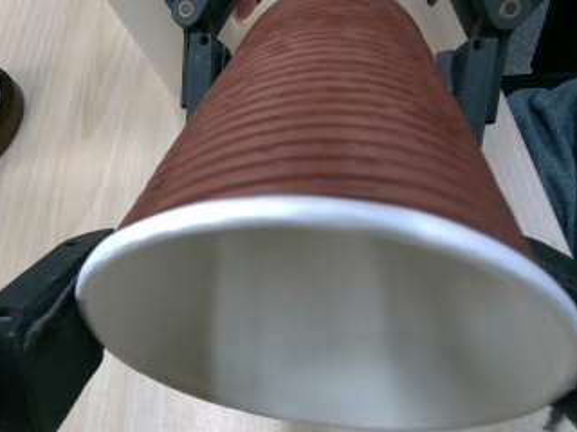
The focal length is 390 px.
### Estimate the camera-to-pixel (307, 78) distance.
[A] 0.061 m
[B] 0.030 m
[A] 0.061 m

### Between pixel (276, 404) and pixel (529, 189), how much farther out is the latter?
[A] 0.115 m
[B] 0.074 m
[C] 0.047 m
[A] 0.115 m

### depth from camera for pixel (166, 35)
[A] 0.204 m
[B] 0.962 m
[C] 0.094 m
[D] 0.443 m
[A] 0.204 m

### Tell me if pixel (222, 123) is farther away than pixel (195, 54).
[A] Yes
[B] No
[B] No

